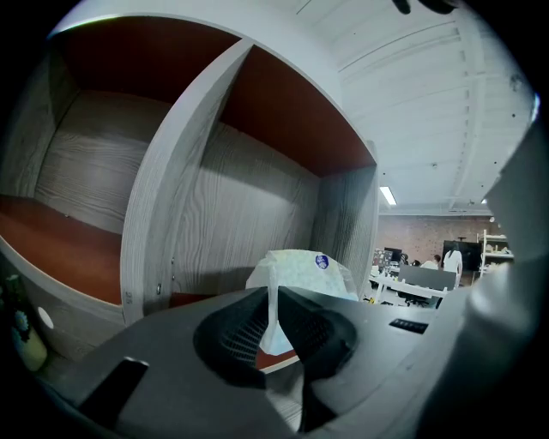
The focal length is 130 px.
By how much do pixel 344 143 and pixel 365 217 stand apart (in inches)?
4.92

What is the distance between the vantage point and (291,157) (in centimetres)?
24.3

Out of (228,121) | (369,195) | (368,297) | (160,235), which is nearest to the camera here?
(160,235)

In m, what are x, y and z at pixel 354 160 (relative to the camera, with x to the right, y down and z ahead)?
(0.140, -0.103, 0.199)

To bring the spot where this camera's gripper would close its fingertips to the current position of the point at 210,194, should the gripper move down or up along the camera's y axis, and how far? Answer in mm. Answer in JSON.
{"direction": "up", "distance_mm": 89}

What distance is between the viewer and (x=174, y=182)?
0.227 ft

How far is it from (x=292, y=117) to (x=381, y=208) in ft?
17.80

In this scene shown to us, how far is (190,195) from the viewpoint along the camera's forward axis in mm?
155

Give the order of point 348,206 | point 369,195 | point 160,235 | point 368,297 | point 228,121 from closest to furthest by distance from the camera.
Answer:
point 160,235
point 228,121
point 369,195
point 348,206
point 368,297

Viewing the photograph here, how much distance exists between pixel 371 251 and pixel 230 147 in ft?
0.91

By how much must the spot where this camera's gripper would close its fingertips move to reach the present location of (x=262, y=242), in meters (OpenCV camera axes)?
(-0.032, -0.012, 0.110)

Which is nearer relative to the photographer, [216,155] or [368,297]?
[216,155]

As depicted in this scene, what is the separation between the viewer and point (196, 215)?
0.16m

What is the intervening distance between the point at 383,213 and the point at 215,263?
5589mm

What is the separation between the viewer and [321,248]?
0.25m

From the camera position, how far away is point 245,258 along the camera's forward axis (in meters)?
0.20

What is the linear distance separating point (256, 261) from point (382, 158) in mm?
3106

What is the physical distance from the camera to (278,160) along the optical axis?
233 mm

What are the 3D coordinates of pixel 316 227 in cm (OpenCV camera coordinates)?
(8.9, 2.0, 27.2)

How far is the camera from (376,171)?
0.19 m

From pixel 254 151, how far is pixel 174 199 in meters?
0.17

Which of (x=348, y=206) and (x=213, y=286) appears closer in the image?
(x=213, y=286)

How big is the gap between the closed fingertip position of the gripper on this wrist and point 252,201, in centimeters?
13.7

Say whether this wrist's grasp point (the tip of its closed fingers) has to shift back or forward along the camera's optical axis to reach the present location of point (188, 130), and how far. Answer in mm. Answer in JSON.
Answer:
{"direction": "back", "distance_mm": 52}

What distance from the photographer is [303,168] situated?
26.7 cm

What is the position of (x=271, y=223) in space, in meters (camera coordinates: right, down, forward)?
(-0.008, 0.009, 0.229)
